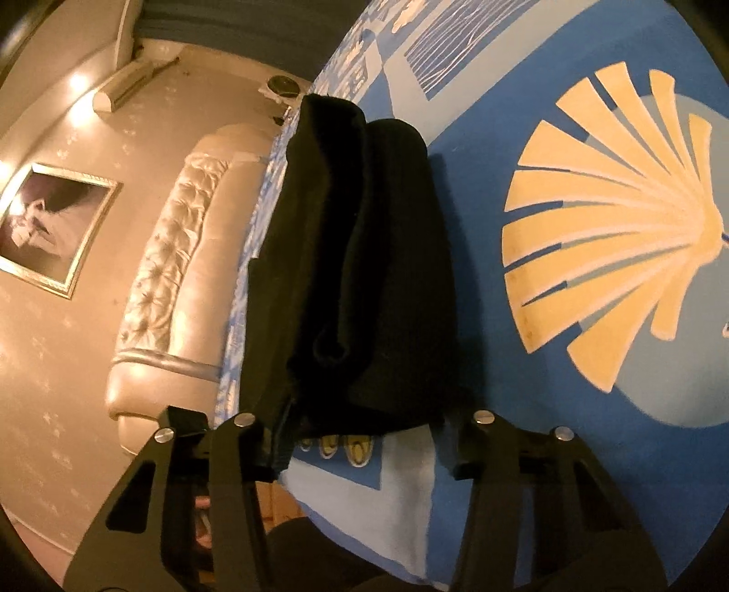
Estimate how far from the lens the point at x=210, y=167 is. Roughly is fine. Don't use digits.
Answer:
Five feet.
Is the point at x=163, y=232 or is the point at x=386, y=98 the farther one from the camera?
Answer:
The point at x=163, y=232.
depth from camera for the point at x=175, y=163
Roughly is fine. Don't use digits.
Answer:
Five feet.
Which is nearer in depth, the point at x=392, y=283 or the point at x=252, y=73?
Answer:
The point at x=392, y=283.
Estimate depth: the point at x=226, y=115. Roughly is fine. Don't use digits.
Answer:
Six feet.
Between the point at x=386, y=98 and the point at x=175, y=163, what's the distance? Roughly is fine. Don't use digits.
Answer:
Seven feet.
